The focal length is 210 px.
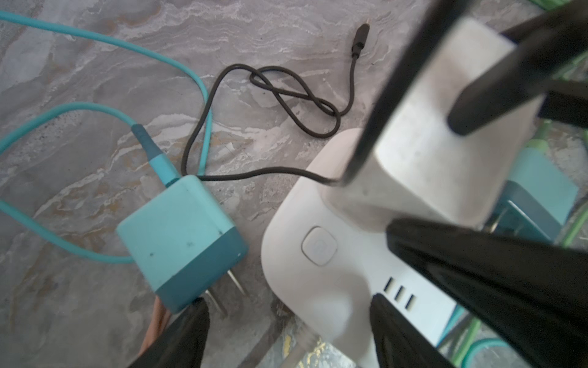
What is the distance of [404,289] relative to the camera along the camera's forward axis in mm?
100

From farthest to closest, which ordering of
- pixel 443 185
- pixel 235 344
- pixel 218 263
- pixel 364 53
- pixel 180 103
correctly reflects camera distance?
1. pixel 364 53
2. pixel 180 103
3. pixel 235 344
4. pixel 218 263
5. pixel 443 185

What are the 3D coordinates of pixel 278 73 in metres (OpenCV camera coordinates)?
(-0.007, -0.077, 0.148)

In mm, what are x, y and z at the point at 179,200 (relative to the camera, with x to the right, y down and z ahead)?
(-50, 5, 94)

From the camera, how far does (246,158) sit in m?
0.135

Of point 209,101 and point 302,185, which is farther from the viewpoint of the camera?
point 209,101

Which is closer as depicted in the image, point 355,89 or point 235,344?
point 235,344

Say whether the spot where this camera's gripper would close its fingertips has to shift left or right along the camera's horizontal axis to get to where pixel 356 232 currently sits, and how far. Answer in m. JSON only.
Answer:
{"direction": "right", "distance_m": 0.034}

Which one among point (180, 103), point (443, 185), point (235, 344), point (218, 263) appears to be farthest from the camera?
point (180, 103)

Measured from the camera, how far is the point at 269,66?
0.480 feet

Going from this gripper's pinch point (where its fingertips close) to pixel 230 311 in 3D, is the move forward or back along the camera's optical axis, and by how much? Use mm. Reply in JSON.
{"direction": "forward", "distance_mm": 24}

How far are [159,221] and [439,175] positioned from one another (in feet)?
0.339

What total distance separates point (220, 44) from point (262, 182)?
0.325ft

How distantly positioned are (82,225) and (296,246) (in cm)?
12.4

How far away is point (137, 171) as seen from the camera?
0.127 metres

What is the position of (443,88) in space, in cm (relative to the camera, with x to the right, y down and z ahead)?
(4.1, -2.5, 5.4)

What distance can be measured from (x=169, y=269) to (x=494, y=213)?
0.611 feet

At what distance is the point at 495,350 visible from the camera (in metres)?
0.130

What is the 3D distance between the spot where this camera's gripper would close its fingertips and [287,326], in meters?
0.036

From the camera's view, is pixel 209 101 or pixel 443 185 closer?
pixel 443 185

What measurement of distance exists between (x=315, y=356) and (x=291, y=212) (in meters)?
0.082

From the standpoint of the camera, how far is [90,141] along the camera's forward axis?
127 mm

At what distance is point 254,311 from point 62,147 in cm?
14.8

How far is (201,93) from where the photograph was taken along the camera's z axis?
14.0 cm

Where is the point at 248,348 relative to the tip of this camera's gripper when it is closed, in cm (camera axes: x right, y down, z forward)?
(-2.2, 3.4, 2.2)

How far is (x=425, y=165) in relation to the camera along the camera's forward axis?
49mm

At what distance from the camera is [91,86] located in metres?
0.133
